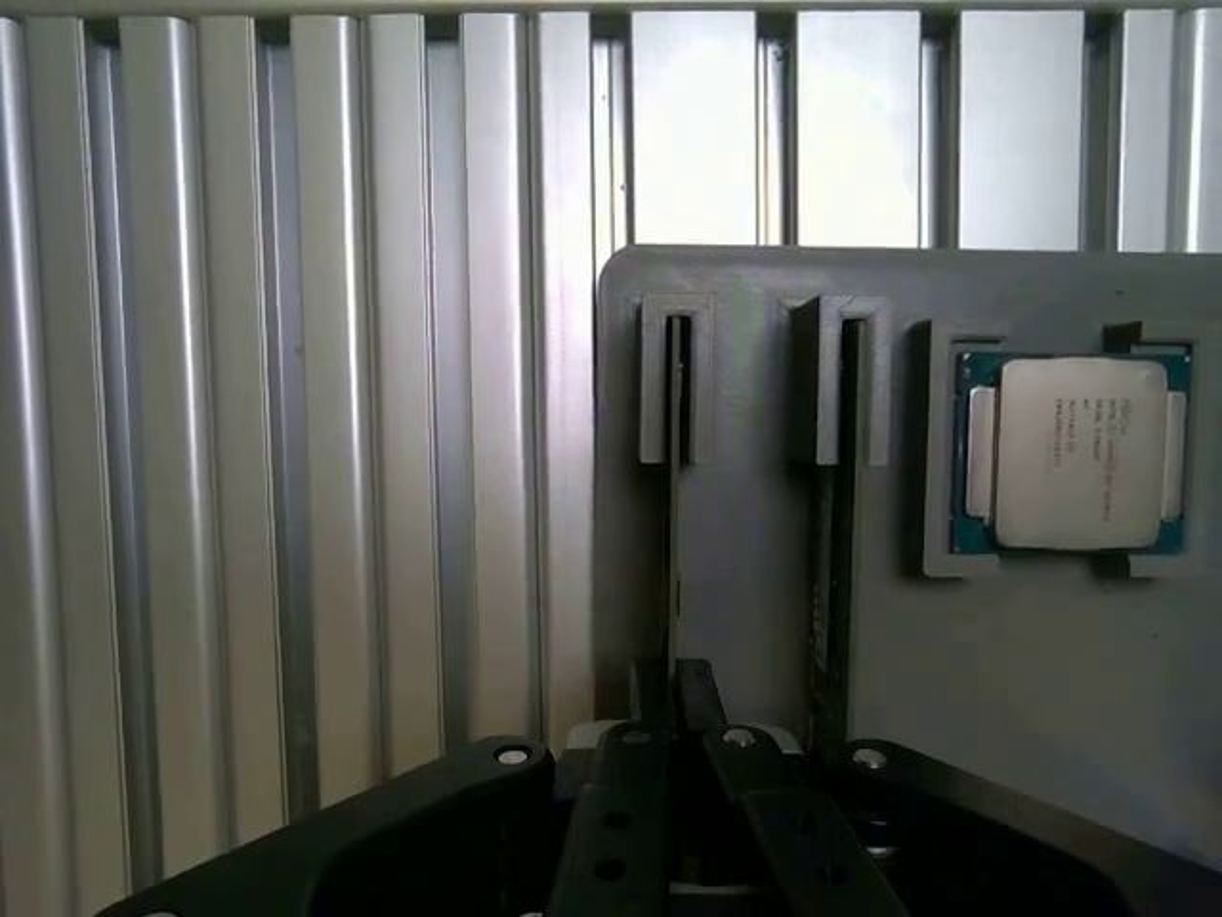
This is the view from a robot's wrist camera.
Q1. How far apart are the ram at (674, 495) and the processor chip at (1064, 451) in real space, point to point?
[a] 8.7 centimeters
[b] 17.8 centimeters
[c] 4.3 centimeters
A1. [a] 8.7 centimeters

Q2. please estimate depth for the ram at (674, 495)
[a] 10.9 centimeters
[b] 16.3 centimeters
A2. [b] 16.3 centimeters

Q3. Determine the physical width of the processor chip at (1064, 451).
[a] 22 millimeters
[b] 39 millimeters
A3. [b] 39 millimeters

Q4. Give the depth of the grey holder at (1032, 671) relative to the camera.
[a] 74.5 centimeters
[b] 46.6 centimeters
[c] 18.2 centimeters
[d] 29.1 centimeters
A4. [c] 18.2 centimeters

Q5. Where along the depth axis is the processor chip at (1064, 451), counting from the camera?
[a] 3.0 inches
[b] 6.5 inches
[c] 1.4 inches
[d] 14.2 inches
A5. [b] 6.5 inches

